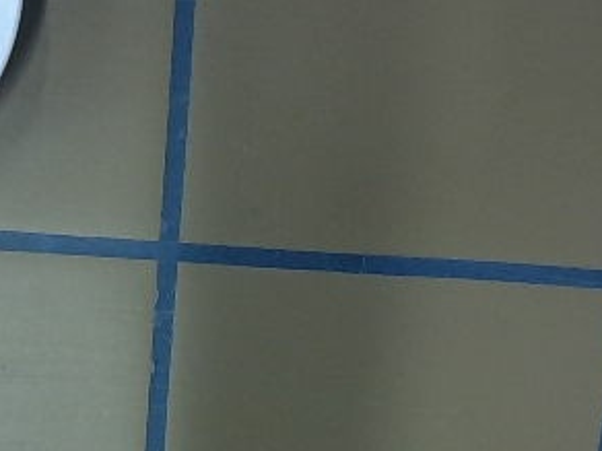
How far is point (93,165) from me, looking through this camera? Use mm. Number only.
461
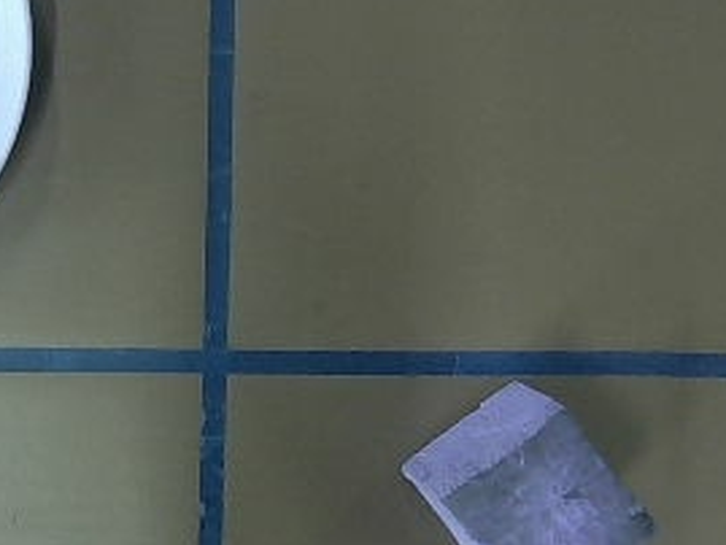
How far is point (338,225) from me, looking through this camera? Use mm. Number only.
498
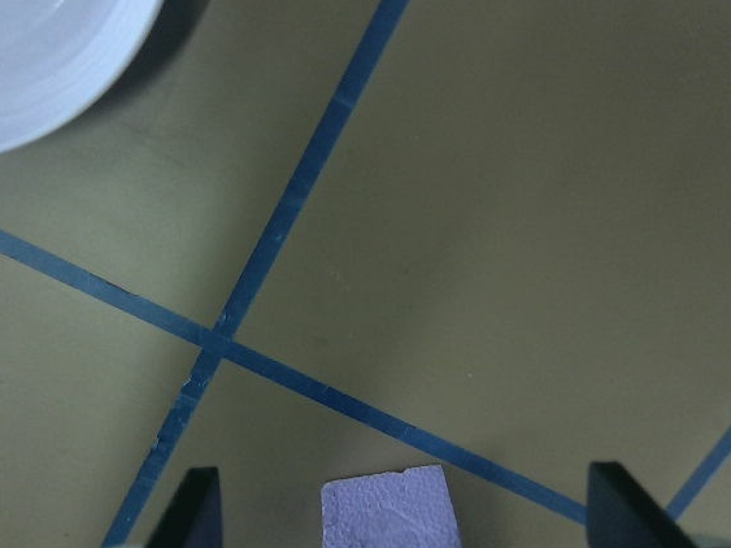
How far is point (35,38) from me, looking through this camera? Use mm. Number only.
228
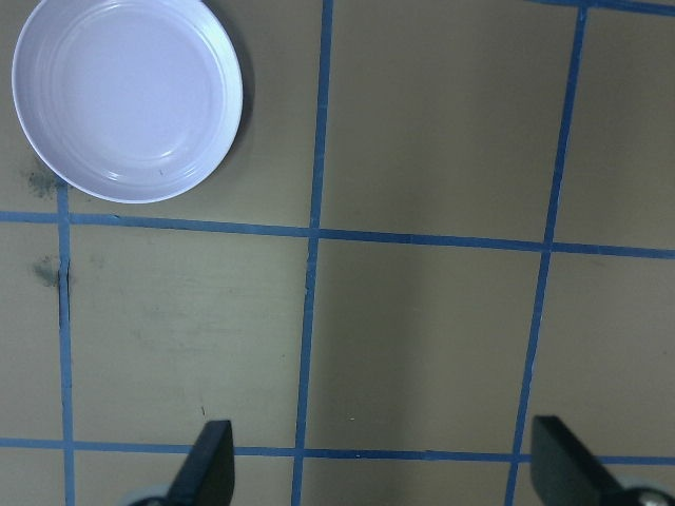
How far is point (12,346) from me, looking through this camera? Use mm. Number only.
483
